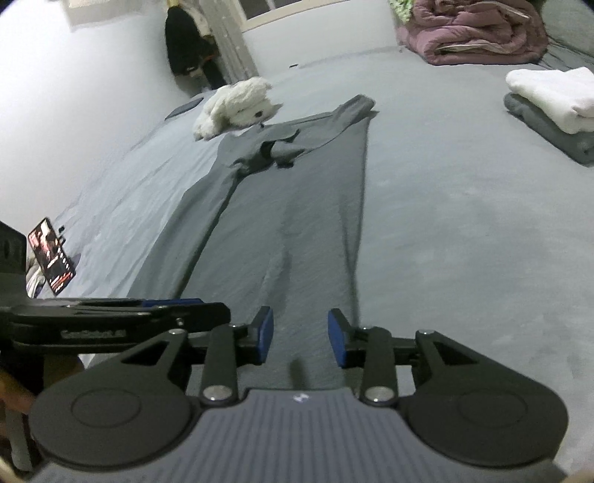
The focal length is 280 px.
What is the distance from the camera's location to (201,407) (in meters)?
0.05

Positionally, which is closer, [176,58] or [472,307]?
[472,307]

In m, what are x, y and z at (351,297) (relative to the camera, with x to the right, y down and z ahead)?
(0.039, 0.038, 0.201)

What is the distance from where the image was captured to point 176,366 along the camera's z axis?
0.221 ft

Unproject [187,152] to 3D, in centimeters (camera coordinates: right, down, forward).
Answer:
(-29.3, -24.4, 65.5)

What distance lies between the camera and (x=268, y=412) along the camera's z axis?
0.162ft

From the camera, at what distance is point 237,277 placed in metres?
0.26

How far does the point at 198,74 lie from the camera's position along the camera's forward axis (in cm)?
217.3

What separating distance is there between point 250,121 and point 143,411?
2.287 feet

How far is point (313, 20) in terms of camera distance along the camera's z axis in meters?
1.87

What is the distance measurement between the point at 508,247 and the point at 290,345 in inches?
7.64

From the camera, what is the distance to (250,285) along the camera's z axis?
24.9cm

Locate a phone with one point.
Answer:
(51,256)

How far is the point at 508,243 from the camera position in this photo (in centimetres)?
18.4

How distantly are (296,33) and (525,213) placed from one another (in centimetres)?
264.8

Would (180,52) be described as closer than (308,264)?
No

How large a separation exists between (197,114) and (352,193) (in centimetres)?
114.3
